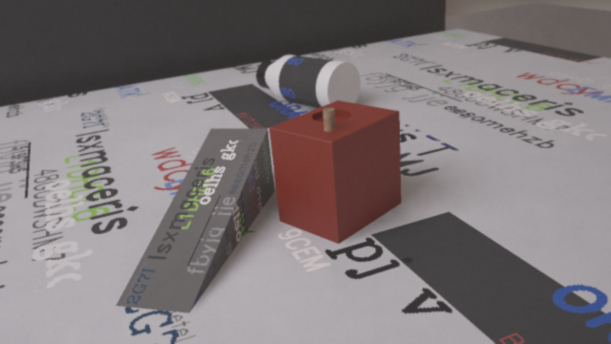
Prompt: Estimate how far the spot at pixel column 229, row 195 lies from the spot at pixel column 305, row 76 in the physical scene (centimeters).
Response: 24.4

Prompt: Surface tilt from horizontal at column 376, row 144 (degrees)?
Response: 90

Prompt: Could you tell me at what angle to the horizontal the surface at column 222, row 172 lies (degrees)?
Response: 18

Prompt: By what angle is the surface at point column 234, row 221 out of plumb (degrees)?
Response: 1

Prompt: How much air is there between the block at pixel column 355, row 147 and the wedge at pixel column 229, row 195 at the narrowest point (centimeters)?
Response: 1.7

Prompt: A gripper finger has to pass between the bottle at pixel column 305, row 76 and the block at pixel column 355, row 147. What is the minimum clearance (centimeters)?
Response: 15.7

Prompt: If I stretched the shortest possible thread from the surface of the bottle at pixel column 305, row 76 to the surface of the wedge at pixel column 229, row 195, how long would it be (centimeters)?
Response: 16.4

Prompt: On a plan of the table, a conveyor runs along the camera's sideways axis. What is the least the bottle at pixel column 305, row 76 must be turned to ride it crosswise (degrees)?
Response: 44

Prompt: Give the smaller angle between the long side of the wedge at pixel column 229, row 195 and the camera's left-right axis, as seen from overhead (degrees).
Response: 75

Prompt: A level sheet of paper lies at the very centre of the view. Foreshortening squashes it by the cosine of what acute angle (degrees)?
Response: 67

